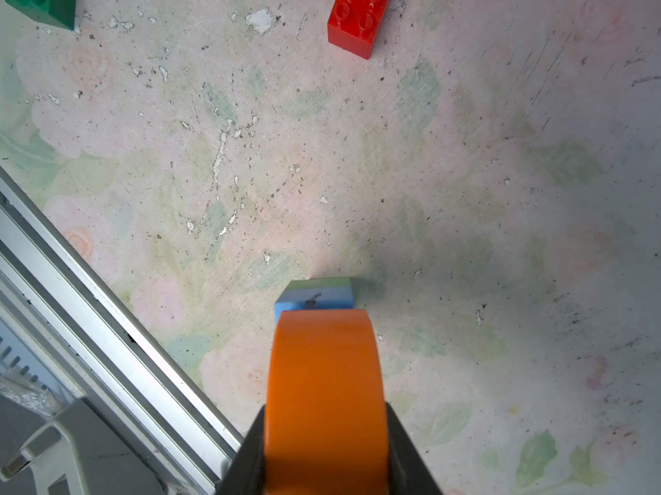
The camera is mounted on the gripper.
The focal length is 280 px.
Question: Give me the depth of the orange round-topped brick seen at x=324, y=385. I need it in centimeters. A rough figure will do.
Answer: 8

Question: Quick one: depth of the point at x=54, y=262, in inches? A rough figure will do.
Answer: 9

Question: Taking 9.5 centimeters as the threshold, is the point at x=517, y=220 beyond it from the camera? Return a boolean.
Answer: true

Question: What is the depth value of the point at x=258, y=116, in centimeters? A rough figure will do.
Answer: 21

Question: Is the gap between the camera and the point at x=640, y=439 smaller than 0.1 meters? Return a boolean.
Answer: false

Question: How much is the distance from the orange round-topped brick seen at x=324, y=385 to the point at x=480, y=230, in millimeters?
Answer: 193

